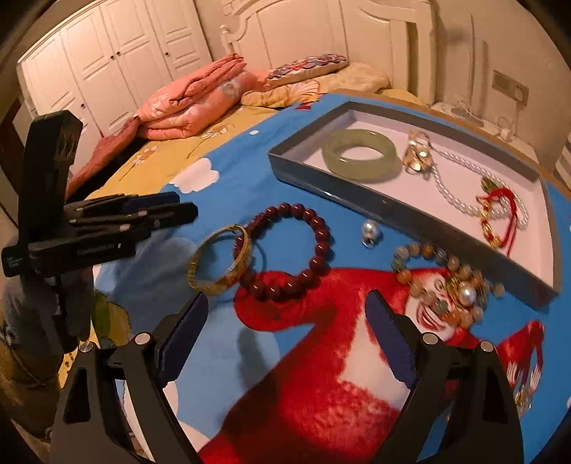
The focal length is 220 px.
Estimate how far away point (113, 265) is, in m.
0.20
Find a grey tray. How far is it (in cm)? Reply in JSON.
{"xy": [393, 211], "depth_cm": 14.6}
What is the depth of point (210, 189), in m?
0.24
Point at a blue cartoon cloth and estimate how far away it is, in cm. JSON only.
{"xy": [231, 185], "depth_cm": 23.4}
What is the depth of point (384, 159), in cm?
18.3
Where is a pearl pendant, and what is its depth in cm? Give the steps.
Pixel: (371, 230)
Edges: (371, 219), (372, 246)
Size in the image = √((372 - 371)² + (246 - 219)²) = 27 px
Actual size ≈ 2.0 cm
Distance = focal length · actual size / size in the image = 220 · 2.0 / 27 = 16.3 cm
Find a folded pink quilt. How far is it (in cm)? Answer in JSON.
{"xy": [192, 103], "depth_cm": 79.1}
